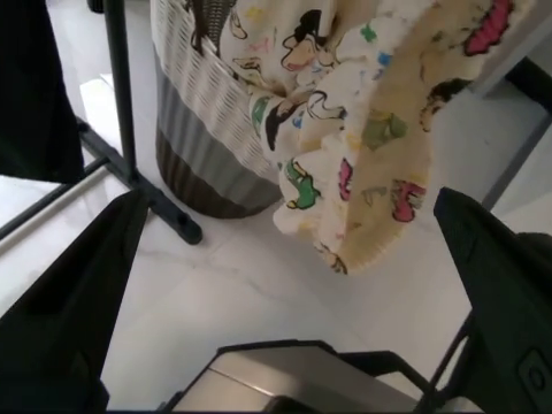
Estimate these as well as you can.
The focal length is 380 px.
Given 150 cm, is the point at (526, 40) nearer the camera than that?
Yes

distance camera the point at (354, 316)
Round it. Answer in a sentence.
The point at (354, 316) sits about 82 cm away.

What's the depth of the point at (212, 132) in this frame? Round it. Tell me briefly.
About 54 cm from the camera.

I wonder if the point at (136, 321) is further away from the camera than the point at (242, 369).
Yes

Camera distance of the point at (409, 260)? Round it. Answer in a sentence.
That's 93 cm.

